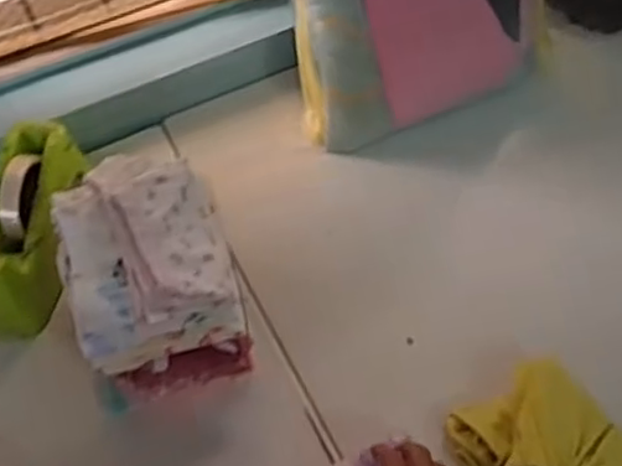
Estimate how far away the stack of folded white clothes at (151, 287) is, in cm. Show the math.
Edge pixels: (117, 154), (178, 388)
Actual size ≈ 22.1 cm
Size in the image = √((178 - 117)² + (388 - 154)²) = 242 px
Focal length ≈ 760 px
Depth = focal length · actual size / size in the image = 760 · 22.1 / 242 = 69.4 cm
